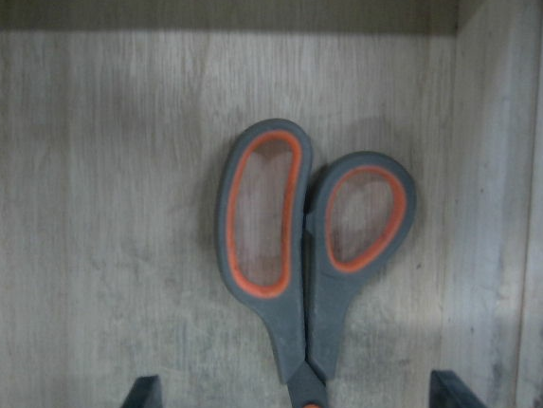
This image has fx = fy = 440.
**Question:** What's the forward offset of the scissors at (x=309, y=253) from the fingertips along the tool axis?
**Answer:** 2 centimetres

**Question:** Before approaching the scissors at (x=309, y=253), how far must I move horizontally and vertically to be lined up?
(A) right by 1 centimetre / up by 4 centimetres
(B) right by 1 centimetre / down by 4 centimetres
**Answer:** (A)

